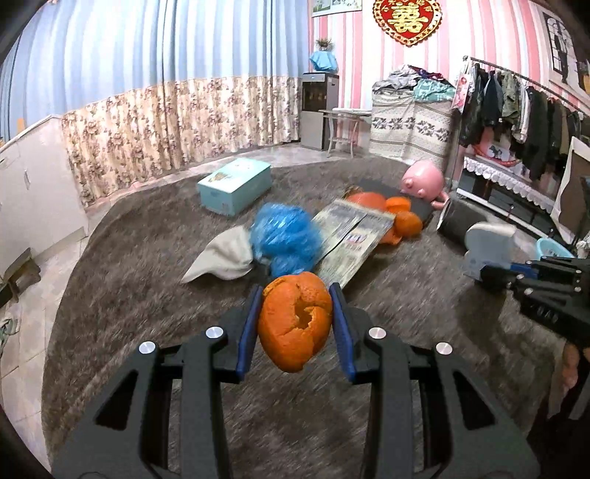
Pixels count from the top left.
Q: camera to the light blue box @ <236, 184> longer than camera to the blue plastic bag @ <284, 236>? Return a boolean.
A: True
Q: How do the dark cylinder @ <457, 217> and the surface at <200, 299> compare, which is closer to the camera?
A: The surface at <200, 299>.
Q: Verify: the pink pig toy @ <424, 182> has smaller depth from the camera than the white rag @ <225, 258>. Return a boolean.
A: False
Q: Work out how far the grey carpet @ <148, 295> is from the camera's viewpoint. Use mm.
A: 201 mm.
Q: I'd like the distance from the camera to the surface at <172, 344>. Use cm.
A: 15.8 cm.
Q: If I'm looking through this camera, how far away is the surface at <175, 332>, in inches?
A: 6.6 in.
